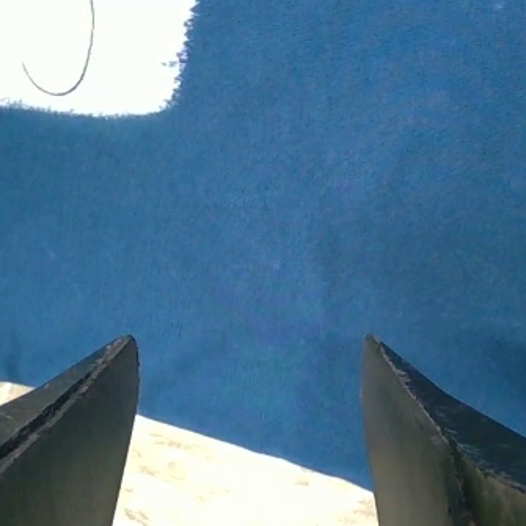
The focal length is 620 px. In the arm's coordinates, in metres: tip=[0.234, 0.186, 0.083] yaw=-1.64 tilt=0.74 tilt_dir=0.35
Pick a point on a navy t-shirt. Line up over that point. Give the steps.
Navy t-shirt: pixel (247, 138)
Going straight down, the gripper lands at: (326, 291)
Offset right in the image ≈ -0.029 m
Offset up in the image ≈ 0.052 m
Image right, in the arm's axes = (cos(yaw), sin(yaw)) = (cos(-1.64), sin(-1.64)) = (-0.069, -0.998)
Image up, in the arm's axes = (-sin(yaw), cos(yaw)) = (0.998, -0.069)
Move = offset right * image right + offset up * image up = -0.029 * (-0.069, -0.998) + 0.052 * (0.998, -0.069) = (0.054, 0.025) m
Target = tip + move = (0.234, 0.186) + (0.054, 0.025) = (0.288, 0.211) m
Length of the move = sqrt(0.054^2 + 0.025^2) = 0.060 m
Lined up already (within 0.02 m)? 0.060 >= 0.02, so no
